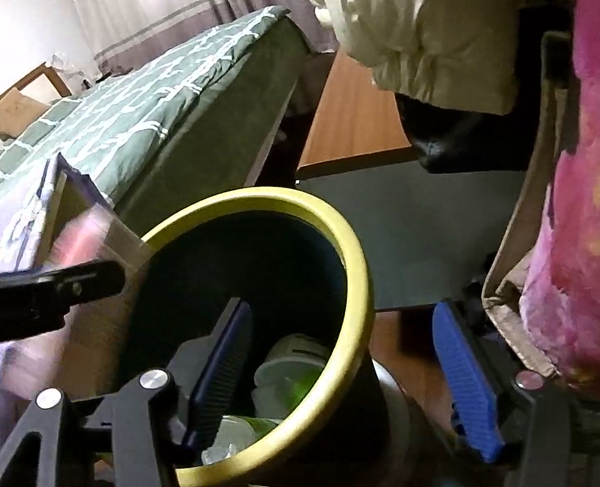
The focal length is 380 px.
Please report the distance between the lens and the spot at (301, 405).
16.6cm

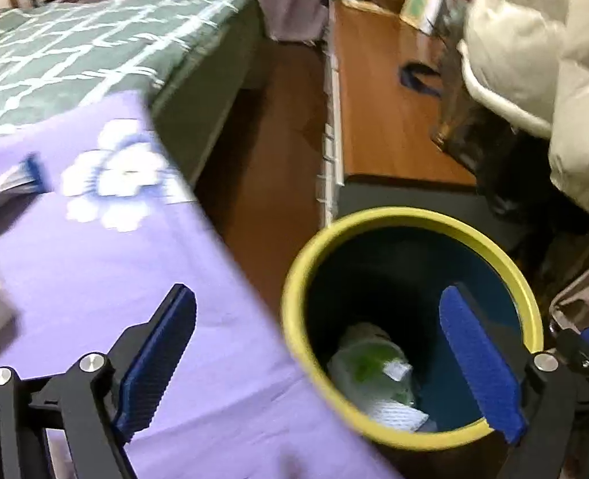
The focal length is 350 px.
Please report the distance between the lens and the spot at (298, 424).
16.9cm

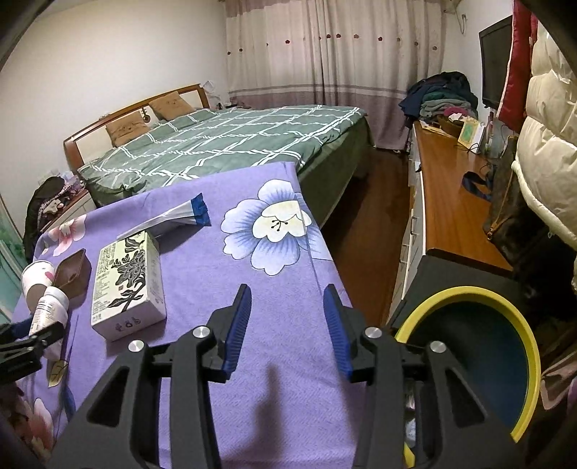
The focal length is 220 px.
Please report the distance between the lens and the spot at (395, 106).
200.6cm

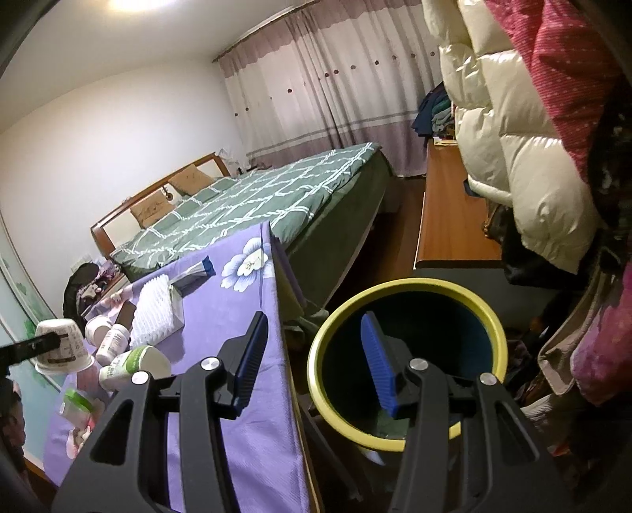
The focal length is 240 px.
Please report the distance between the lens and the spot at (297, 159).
313.3cm

